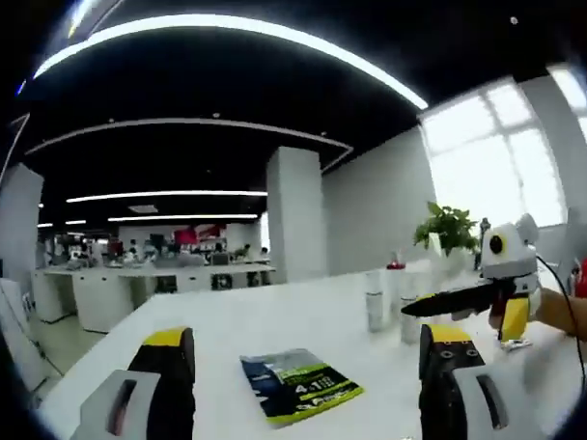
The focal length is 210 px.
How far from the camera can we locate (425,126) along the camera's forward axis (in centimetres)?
208.9

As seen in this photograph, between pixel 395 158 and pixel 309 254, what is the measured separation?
1.870 m

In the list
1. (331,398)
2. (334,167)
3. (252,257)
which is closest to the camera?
(331,398)

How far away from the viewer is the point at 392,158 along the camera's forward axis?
103.76 inches

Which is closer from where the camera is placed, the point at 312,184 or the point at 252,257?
the point at 312,184

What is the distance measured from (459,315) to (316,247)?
2.790 meters

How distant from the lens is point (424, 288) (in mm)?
610

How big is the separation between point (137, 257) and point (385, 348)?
17.345 ft

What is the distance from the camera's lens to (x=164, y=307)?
574 millimetres

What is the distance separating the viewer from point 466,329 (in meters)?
0.231

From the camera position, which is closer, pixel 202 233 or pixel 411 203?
pixel 411 203

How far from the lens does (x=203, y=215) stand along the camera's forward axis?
5218 mm

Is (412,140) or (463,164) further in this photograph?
(412,140)

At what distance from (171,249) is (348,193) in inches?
163.12

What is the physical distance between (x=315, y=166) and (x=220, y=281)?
3.257 meters

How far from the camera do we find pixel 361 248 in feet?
10.402

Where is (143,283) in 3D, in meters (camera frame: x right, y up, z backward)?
(-2.192, -0.856, -2.268)

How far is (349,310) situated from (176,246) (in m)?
4.757

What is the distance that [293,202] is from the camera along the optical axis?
2.937 m

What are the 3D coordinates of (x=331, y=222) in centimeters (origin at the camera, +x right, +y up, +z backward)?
(74.3, -4.4, -394.7)

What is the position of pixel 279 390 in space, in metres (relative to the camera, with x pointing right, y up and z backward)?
(-0.020, -0.206, -0.185)

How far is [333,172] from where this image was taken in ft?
12.969

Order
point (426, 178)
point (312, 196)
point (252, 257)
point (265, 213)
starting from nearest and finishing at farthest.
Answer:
point (426, 178) → point (312, 196) → point (252, 257) → point (265, 213)
